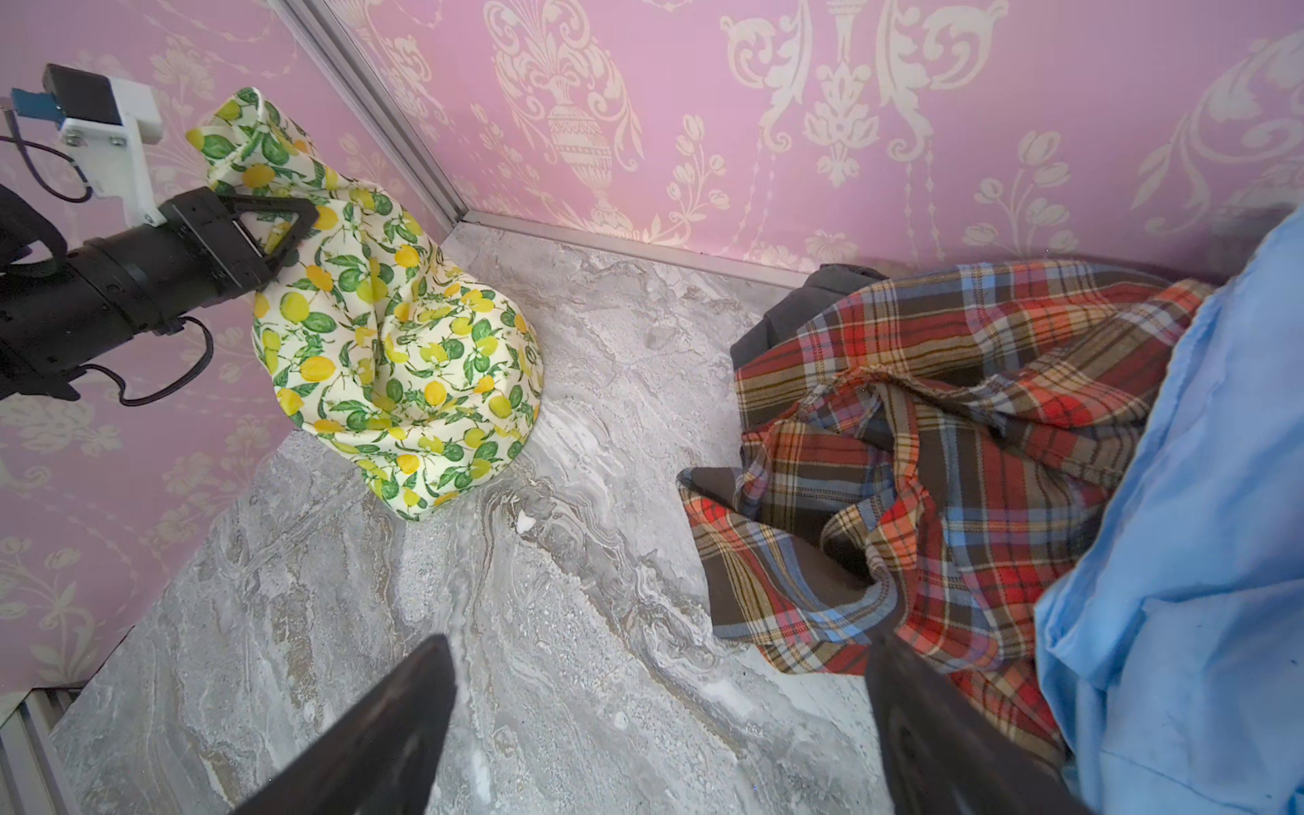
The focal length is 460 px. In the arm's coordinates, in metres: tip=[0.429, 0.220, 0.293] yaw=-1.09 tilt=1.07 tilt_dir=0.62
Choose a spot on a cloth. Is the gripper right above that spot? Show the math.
Cloth: at (401, 358)
Spot straight below the gripper: (754, 699)
Error right in the image: about -0.287 m
Error up in the image: about 0.258 m
Image right, in the arm's axes = (cos(yaw), sin(yaw)) = (cos(-1.09), sin(-1.09)) = (0.462, -0.887)
Image up, in the arm's axes = (-sin(yaw), cos(yaw)) = (0.887, 0.462)
Move = error right * image right + error up * image up = -0.287 * (0.462, -0.887) + 0.258 * (0.887, 0.462) = (0.096, 0.374) m
New position = tip + move = (0.429, 0.220) + (0.096, 0.374) = (0.525, 0.594) m
Distance to move = sqrt(0.096^2 + 0.374^2) = 0.386 m
Lined up (within 0.02 m)? 0.386 >= 0.02, so no
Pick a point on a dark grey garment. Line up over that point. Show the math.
Dark grey garment: at (839, 278)
Spot straight below the gripper: (754, 699)
Error right in the image: about 0.105 m
Error up in the image: about 0.252 m
Image right, in the arm's axes = (cos(yaw), sin(yaw)) = (cos(-1.09), sin(-1.09)) = (0.462, -0.887)
Image up, in the arm's axes = (-sin(yaw), cos(yaw)) = (0.887, 0.462)
Move = error right * image right + error up * image up = 0.105 * (0.462, -0.887) + 0.252 * (0.887, 0.462) = (0.272, 0.023) m
New position = tip + move = (0.429, 0.220) + (0.272, 0.023) = (0.701, 0.243) m
Distance to move = sqrt(0.272^2 + 0.023^2) = 0.273 m
Lined up already (within 0.02 m)? 0.273 >= 0.02, so no
